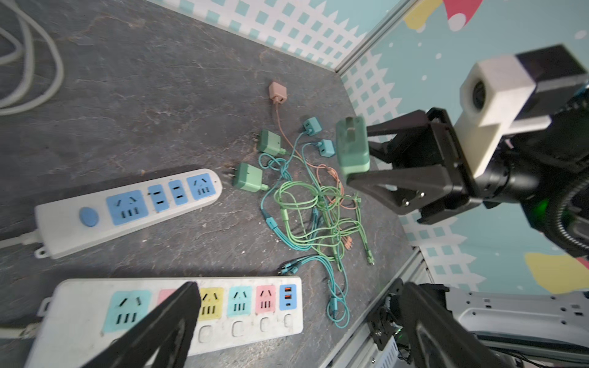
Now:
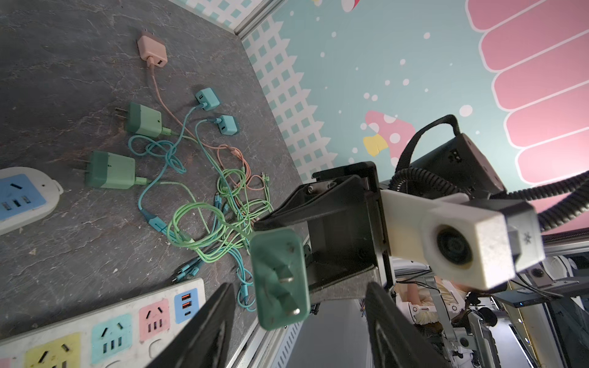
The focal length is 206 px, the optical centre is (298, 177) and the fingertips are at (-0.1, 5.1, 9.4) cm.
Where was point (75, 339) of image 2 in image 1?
[220, 292]
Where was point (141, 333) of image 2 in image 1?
[256, 306]
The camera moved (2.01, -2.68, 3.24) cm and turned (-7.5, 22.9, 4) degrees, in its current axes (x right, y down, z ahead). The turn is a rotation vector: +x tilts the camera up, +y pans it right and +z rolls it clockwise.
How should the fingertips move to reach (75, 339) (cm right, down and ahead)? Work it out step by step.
Match in image 1: (220, 292)
Lens distortion: small
With the camera's turn undone = (220, 292) rotated by (7.5, -22.9, -4) degrees = (124, 292)
Parallax in x = 124 − 75 = 49 px
Pixels from centre = 124 − 298 = -174 px
Depth = (focal length × move right − pixels from centre × move ahead) ÷ parallax = (206 × 2.01 − (-174) × 3.24) ÷ 49 = (414.06 − (-563.76)) ÷ 49 = 977.82 ÷ 49 = 20.0 cm
Right of the camera ≈ -21.6 cm
Down from the camera ≈ 14.7 cm
From the fingertips = (right, down, depth) − fingertips = (-21.6, 14.7, 20.0) − (-0.1, 5.1, 9.4) = (-21.5, 9.6, 10.6) cm
Would the fingertips close on that exact spot? no
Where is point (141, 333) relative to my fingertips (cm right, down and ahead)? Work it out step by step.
Match in image 1: (256, 306)
Lens distortion: small
With the camera's turn undone = (256, 306) rotated by (7.5, -22.9, -4) degrees = (175, 294)
Parallax in y = 294 − 333 = -39 px
Pixels from centre = 294 − 177 = 117 px
Depth = (focal length × move down − pixels from centre × move ahead) ÷ parallax = (206 × (-2.68) − 117 × 3.24) ÷ (-39) = (-552.08 − 379.08) ÷ (-39) = -931.16 ÷ (-39) = 23.9 cm
Right of the camera ≈ -18.3 cm
Down from the camera ≈ 16.9 cm
From the fingertips = (right, down, depth) − fingertips = (-18.3, 16.9, 23.9) − (-0.1, 5.1, 9.4) = (-18.2, 11.8, 14.5) cm
Would the fingertips close on that exact spot? no
